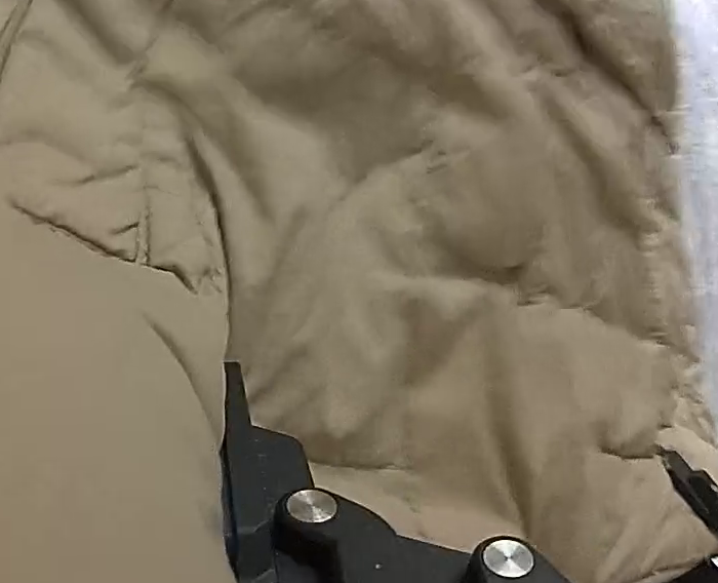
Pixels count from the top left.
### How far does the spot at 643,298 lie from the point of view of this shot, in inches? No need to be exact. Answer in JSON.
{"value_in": 14}

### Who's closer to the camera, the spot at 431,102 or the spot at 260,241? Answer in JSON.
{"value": "spot at 260,241"}

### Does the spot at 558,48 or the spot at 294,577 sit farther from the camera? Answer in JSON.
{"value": "spot at 558,48"}

